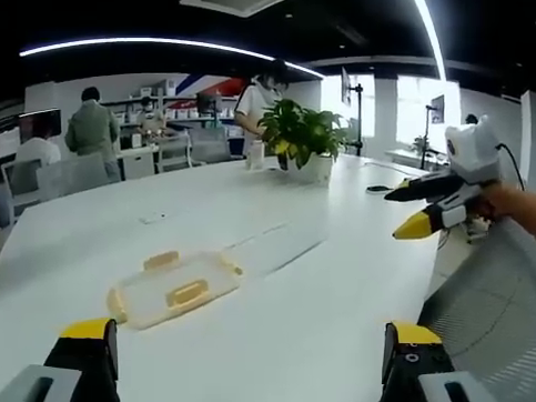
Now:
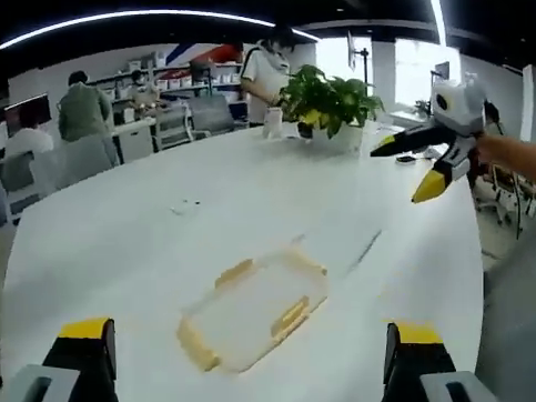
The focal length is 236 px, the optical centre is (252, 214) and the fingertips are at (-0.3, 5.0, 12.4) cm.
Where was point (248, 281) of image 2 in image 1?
[173, 270]
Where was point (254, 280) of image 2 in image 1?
[178, 270]
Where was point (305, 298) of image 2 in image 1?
[203, 281]
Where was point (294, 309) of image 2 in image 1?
[188, 287]
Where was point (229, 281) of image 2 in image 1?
[157, 267]
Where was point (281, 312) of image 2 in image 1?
[175, 288]
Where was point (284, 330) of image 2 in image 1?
[182, 304]
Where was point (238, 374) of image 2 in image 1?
[138, 331]
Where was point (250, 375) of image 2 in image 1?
[149, 333]
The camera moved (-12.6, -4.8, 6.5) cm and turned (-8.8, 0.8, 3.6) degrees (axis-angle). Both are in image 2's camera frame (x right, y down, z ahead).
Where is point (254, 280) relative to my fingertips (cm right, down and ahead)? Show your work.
In image 1: (178, 270)
Lens distortion: too large to triangulate
Depth by eye ≈ 31.8 cm
Right of the camera ≈ 0.3 cm
Down from the camera ≈ 9.1 cm
Offset = (right, down, depth) - fingertips = (0.3, 9.1, 31.8) - (-0.3, 5.0, 12.4) = (0.6, 4.1, 19.4) cm
Would closing now pinch that exact spot? no
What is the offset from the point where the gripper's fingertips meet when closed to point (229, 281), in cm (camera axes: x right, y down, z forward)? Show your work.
In image 1: (157, 267)
Lens distortion: too large to triangulate
Depth by eye ≈ 29.3 cm
Right of the camera ≈ -3.0 cm
Down from the camera ≈ 8.6 cm
Offset = (right, down, depth) - fingertips = (-3.0, 8.6, 29.3) - (-0.3, 5.0, 12.4) = (-2.7, 3.6, 16.9) cm
Would closing now pinch that exact spot? no
